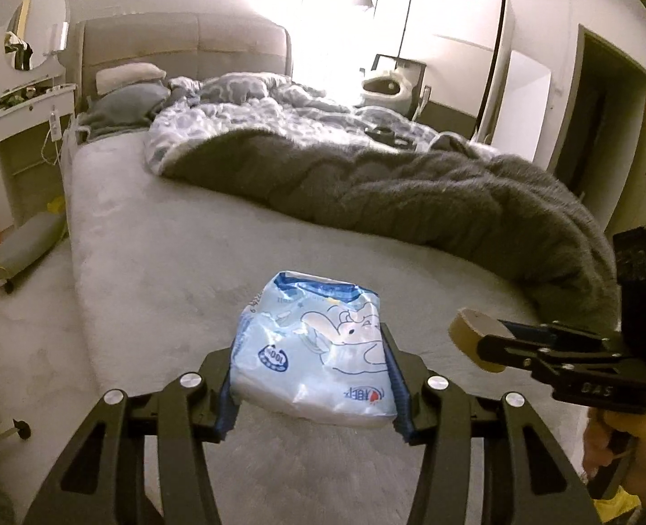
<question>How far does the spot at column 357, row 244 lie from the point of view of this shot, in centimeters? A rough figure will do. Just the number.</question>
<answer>36</answer>
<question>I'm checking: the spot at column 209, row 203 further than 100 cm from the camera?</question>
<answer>No</answer>
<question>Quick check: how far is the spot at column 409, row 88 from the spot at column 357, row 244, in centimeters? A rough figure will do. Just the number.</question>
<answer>179</answer>
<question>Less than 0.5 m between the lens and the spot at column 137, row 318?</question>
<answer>Yes</answer>
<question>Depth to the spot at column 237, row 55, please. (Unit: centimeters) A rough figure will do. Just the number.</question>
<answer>137</answer>
